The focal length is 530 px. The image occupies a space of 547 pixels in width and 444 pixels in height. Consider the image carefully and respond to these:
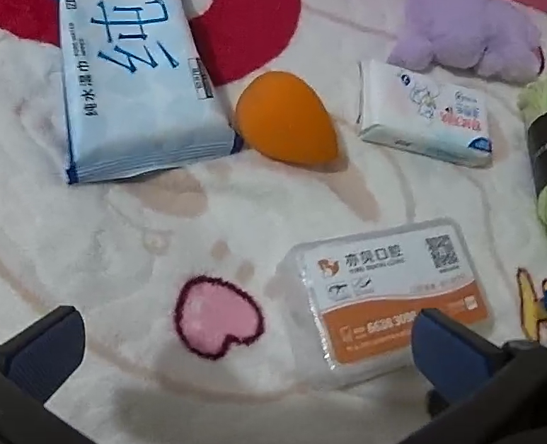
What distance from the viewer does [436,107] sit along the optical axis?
0.28 m

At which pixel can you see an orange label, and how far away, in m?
[388, 307], 0.210 m

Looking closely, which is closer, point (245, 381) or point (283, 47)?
point (245, 381)

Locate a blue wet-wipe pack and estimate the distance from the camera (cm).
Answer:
(136, 79), 23.1 cm

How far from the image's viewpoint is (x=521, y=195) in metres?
0.29

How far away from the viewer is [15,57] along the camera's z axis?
234 millimetres

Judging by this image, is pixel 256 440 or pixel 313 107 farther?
pixel 313 107

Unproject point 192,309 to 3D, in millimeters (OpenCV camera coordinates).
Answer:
(-34, 37, 218)

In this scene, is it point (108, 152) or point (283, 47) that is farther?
point (283, 47)

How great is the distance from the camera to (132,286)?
0.21 m

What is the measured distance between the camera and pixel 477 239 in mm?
275

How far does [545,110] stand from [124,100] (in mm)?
234

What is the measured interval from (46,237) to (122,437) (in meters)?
0.09

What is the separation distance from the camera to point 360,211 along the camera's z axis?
261 millimetres

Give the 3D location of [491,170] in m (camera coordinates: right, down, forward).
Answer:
(0.130, -0.029, 0.295)

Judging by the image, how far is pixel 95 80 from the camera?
221 millimetres

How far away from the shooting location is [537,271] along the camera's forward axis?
27.8cm

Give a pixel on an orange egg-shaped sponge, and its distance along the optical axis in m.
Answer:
(286, 118), 0.241 m

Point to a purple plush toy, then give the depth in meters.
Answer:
(465, 19), 0.292 meters

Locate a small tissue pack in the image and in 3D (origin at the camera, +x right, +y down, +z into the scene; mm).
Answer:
(427,114), at (83, -57, 273)

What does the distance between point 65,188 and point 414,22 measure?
0.730ft

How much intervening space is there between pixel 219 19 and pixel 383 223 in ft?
0.47
